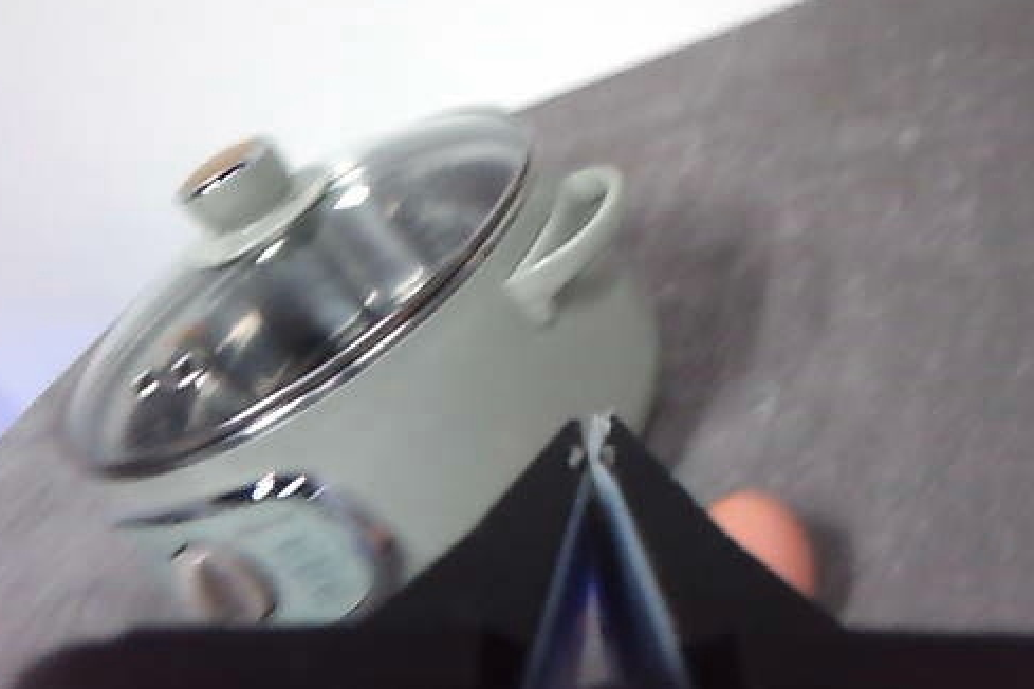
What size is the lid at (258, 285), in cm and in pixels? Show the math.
Real span ≈ 21.5 cm
Edges: (75, 451), (449, 114)
Apparent span = sqrt((449 - 75)^2 + (451 - 114)^2) = 503 px
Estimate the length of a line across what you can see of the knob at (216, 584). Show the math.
Real span ≈ 3.2 cm
Edges: (178, 584), (269, 584)
Apparent span = 269 - 178 = 91 px
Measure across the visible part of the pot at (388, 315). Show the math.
Real span ≈ 22.9 cm
Edges: (109, 506), (610, 167)
Apparent span = sqrt((610 - 109)^2 + (506 - 167)^2) = 605 px
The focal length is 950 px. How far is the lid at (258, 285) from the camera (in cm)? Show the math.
Distance = focal length * real span / apparent span = 950 * 21.5 / 503 = 40.6 cm
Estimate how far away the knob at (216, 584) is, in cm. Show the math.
Distance = focal length * real span / apparent span = 950 * 3.2 / 91 = 33.4 cm
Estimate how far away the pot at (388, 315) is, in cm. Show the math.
Distance = focal length * real span / apparent span = 950 * 22.9 / 605 = 36.0 cm
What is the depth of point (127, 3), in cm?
94.7
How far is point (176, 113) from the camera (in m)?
1.025
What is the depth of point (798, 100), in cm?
63.4
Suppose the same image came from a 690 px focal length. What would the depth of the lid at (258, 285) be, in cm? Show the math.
Distance = focal length * real span / apparent span = 690 * 21.5 / 503 = 29.5 cm
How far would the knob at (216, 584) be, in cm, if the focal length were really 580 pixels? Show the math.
Distance = focal length * real span / apparent span = 580 * 3.2 / 91 = 20.4 cm
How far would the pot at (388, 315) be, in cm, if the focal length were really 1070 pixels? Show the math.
Distance = focal length * real span / apparent span = 1070 * 22.9 / 605 = 40.5 cm
